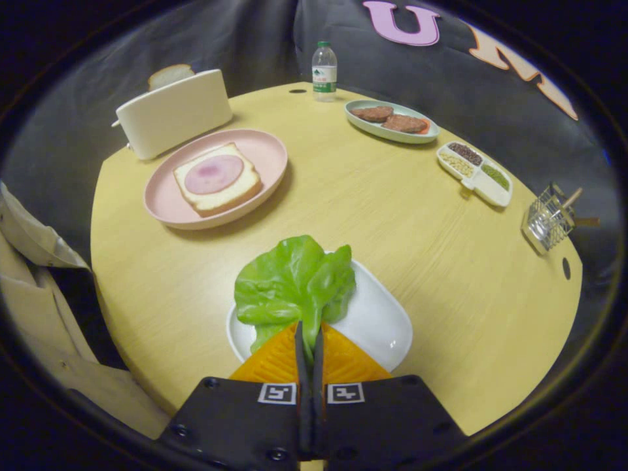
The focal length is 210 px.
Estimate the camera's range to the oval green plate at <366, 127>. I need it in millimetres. 338
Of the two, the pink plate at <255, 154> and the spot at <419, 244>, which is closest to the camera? spot at <419, 244>
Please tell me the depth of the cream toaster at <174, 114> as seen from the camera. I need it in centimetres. 27.4
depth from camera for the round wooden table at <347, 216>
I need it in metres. 0.255
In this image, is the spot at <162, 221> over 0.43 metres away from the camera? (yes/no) no
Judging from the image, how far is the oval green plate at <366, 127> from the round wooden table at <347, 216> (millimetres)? 223
